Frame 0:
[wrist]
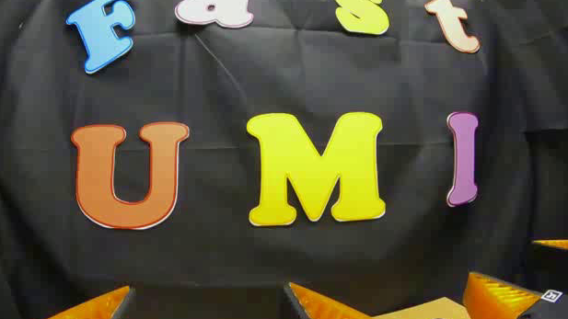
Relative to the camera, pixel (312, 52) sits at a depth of sixty-two centimetres.
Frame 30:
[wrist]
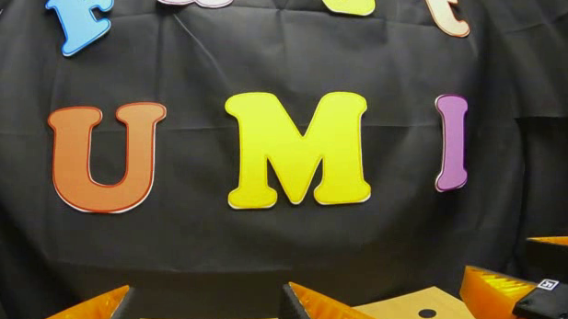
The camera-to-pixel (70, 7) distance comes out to forty-seven centimetres.
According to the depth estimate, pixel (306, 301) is twelve centimetres from the camera.
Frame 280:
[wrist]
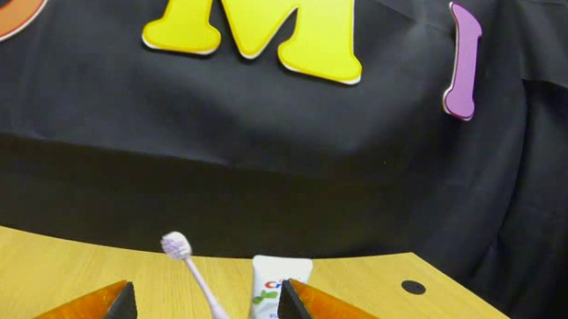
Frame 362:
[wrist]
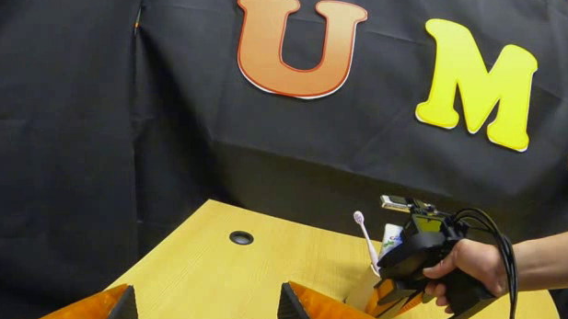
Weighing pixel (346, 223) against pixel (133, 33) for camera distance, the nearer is pixel (133, 33).
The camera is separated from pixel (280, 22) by sixty-two centimetres.
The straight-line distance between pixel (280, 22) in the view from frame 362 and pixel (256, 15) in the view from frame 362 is six centimetres.
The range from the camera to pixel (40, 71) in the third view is twenty-nine centimetres.
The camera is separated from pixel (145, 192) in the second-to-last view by thirty-nine centimetres.
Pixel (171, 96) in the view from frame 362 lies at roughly sixty-six centimetres from the camera.
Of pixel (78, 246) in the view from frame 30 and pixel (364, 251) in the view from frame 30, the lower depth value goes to pixel (78, 246) in the view from frame 30.
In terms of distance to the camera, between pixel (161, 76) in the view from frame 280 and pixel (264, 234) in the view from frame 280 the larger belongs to pixel (264, 234) in the view from frame 280.
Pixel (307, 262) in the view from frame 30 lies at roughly fifty-eight centimetres from the camera.
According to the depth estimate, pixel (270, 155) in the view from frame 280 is forty-four centimetres from the camera.
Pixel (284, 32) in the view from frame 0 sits sixty-one centimetres from the camera.
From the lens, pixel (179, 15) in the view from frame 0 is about fifty-seven centimetres away.
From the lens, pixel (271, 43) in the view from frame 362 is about sixty-three centimetres away.
